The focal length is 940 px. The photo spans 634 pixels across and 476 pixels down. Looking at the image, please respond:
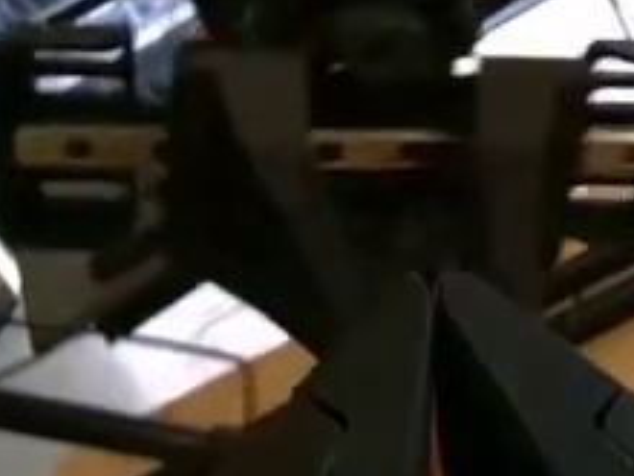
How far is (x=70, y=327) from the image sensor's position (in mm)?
917

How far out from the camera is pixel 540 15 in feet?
10.786

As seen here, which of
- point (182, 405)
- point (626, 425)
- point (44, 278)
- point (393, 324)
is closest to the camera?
point (626, 425)

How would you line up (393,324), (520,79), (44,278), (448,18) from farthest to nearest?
1. (44,278)
2. (448,18)
3. (520,79)
4. (393,324)

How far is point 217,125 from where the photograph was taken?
0.684ft

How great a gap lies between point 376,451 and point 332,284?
0.356 ft

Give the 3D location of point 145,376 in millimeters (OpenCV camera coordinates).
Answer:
(-164, 130, 921)

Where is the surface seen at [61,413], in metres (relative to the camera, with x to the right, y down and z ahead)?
(-0.166, 0.113, 0.630)

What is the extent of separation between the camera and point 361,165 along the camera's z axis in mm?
231

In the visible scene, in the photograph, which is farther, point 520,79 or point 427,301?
point 520,79

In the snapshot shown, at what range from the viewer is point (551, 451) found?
66 mm

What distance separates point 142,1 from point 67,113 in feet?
11.421

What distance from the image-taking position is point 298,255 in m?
0.183

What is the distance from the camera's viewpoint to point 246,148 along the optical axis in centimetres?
20.1

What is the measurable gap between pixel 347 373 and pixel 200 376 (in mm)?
793

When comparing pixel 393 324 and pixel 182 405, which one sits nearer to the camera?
pixel 393 324

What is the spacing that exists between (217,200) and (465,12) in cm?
8.3

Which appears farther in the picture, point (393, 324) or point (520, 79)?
point (520, 79)

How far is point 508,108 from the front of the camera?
0.697 ft

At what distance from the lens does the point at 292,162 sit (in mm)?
198

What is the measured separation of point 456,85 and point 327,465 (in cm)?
18.3

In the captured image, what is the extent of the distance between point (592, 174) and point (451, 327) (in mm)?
171

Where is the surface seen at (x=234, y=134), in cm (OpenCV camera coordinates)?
(-1.8, -2.3, 20.3)
